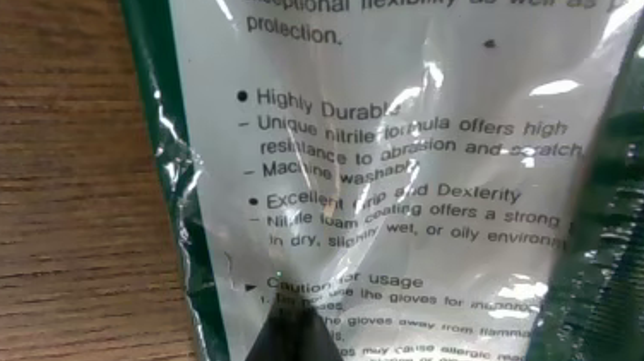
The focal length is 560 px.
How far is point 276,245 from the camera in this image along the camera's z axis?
8.5 centimetres

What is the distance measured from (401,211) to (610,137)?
0.102 feet

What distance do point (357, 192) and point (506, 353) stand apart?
50mm

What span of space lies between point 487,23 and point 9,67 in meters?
0.059

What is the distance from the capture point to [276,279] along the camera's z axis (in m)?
0.088

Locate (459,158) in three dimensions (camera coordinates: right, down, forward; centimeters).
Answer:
(1.9, -0.3, 8.0)

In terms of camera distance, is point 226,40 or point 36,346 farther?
point 36,346

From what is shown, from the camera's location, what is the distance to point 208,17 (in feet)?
0.215

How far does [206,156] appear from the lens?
0.249 ft

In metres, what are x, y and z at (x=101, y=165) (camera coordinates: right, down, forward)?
(-0.030, -0.002, 0.075)

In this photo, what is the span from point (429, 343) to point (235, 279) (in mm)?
38

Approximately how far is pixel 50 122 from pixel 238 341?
0.161 feet

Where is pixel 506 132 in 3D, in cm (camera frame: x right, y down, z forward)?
(2.5, -0.7, 7.8)

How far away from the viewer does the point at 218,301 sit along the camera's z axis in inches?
3.59

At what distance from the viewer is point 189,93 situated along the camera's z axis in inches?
2.78

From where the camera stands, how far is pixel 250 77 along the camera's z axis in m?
0.070

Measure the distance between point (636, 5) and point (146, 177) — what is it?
0.223ft

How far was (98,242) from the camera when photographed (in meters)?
0.082

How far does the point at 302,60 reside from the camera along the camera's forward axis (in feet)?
0.227

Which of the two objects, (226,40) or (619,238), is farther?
(619,238)
